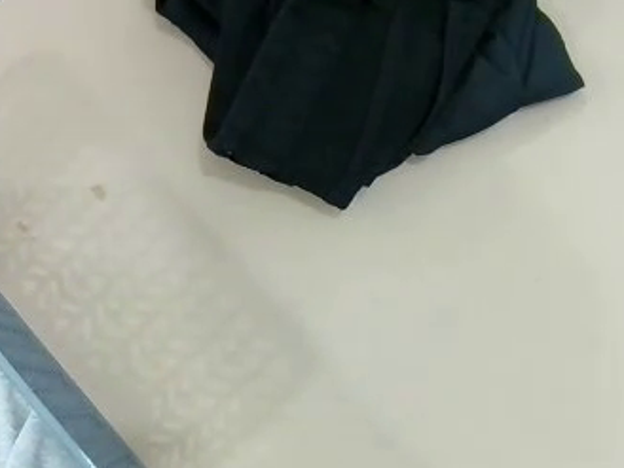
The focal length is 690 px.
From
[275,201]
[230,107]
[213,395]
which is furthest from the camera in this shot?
[275,201]

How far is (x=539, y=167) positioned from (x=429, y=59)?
12.2cm

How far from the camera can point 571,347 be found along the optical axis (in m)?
0.453

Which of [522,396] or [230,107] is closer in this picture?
[230,107]

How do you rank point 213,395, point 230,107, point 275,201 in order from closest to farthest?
point 230,107 < point 213,395 < point 275,201

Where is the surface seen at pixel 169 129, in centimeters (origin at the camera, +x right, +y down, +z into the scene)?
(-9.8, -7.4, 46.8)

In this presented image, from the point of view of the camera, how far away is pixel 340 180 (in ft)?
1.416

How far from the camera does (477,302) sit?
45.5 centimetres

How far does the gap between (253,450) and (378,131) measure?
0.712 ft

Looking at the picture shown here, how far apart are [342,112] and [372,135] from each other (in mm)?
24

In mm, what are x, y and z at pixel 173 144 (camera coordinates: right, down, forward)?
(-95, -62, 466)

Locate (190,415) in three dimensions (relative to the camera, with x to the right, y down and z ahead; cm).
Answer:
(-7.8, 11.7, 42.8)

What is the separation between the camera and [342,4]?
395 mm

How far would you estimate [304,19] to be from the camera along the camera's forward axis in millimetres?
392

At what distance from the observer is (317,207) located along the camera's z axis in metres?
0.462

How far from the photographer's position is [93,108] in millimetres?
468

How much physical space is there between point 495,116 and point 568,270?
0.118 metres

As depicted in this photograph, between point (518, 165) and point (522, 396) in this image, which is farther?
point (518, 165)

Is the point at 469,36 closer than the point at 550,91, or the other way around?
the point at 469,36

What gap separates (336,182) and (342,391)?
0.440 ft

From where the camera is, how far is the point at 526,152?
481mm

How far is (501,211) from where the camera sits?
470mm

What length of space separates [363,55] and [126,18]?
192mm
